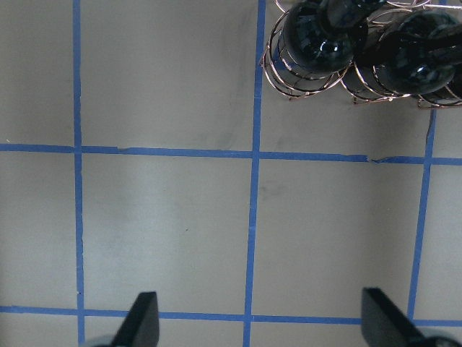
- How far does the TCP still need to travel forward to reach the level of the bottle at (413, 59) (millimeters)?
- 133 mm
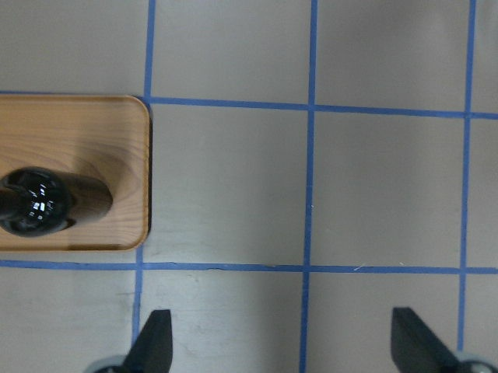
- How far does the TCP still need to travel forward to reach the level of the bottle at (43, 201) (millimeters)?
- 205 mm
